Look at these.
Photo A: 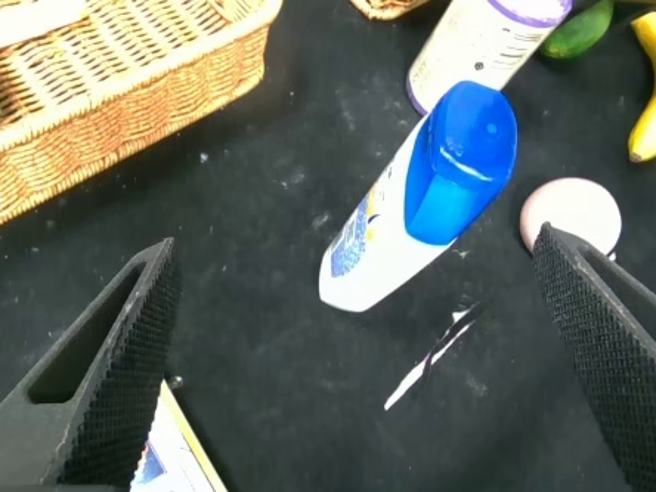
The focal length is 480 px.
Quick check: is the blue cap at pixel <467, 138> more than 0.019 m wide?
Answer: Yes
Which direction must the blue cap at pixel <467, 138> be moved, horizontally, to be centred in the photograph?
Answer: Left
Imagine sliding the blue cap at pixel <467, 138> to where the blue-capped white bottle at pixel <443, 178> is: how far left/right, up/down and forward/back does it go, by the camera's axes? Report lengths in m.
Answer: 0.008 m to the left, 0.014 m down and 0.000 m forward
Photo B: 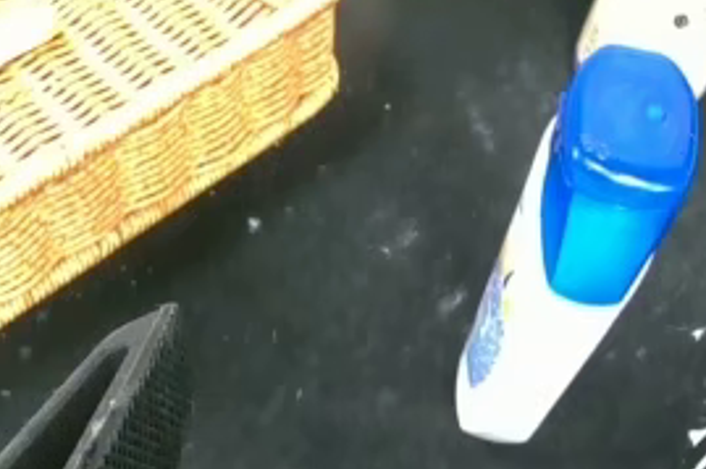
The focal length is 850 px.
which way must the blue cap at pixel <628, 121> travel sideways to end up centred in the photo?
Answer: Left
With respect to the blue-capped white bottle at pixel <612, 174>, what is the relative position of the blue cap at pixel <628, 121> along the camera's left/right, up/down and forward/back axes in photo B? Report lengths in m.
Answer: 0.005 m to the right, 0.013 m up and 0.005 m forward
